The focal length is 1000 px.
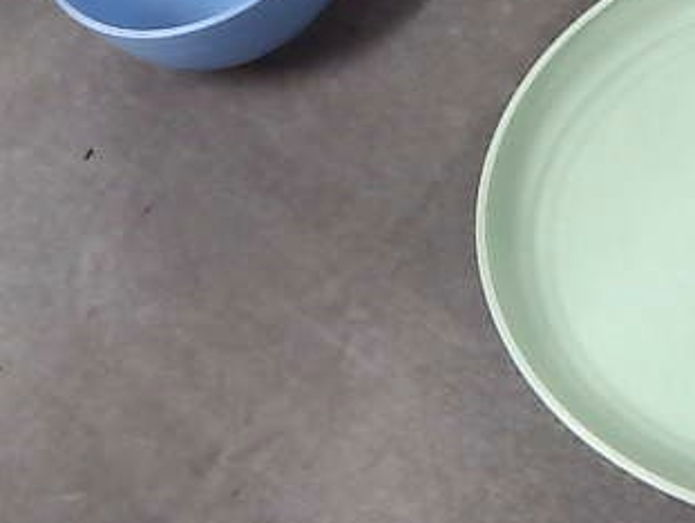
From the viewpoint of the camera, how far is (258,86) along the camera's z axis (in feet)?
1.375

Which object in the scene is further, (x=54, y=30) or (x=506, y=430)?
(x=54, y=30)

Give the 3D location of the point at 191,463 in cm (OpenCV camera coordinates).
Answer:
(-5.6, 7.2, 35.3)

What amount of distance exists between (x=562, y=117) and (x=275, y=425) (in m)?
0.146

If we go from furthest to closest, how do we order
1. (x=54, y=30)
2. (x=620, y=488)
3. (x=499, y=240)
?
(x=54, y=30), (x=499, y=240), (x=620, y=488)

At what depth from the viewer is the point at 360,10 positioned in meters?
0.420

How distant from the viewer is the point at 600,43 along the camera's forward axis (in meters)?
0.358

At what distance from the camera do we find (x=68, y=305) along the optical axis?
398 millimetres

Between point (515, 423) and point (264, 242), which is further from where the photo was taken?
point (264, 242)

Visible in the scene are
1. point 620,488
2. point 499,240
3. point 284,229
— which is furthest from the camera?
point 284,229

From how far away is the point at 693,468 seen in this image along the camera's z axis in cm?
29.7

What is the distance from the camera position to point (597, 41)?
0.358m

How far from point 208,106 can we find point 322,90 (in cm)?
5.0

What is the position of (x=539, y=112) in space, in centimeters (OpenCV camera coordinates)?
(6.6, -5.1, 35.4)

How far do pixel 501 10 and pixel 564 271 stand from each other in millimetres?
116

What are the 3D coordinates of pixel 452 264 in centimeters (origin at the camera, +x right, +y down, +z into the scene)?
(3.7, 0.1, 35.9)

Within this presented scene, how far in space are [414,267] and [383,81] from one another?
0.082 metres

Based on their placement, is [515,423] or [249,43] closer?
[515,423]

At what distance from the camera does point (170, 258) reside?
1.293 feet

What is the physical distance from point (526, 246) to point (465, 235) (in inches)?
1.03

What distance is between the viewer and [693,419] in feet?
1.015

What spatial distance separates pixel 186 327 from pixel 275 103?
10.0 cm

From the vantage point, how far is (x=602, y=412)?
1.025 ft
